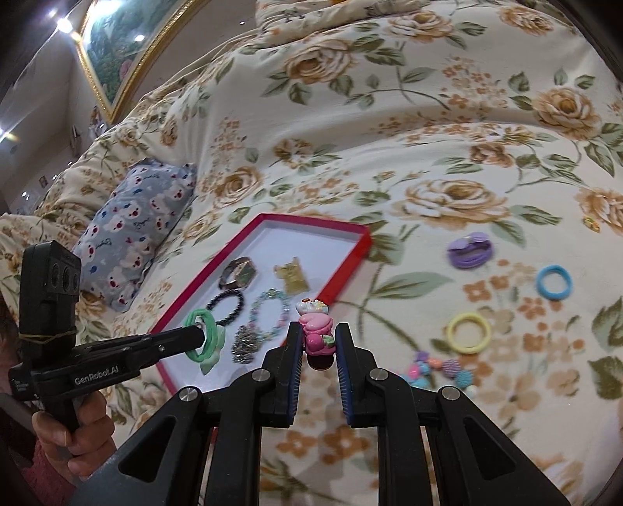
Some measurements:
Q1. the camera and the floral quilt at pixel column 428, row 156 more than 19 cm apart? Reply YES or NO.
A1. YES.

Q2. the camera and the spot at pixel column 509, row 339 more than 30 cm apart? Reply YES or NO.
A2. NO.

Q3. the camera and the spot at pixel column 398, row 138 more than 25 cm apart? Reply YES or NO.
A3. YES.

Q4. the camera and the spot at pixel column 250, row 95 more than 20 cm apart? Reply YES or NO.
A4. YES.

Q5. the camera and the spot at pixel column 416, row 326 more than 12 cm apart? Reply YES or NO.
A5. YES.

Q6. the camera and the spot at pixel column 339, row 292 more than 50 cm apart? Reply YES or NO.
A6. NO.

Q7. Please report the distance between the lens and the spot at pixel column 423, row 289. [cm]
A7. 21.1 cm.

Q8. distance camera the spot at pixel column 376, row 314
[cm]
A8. 21.7 cm.

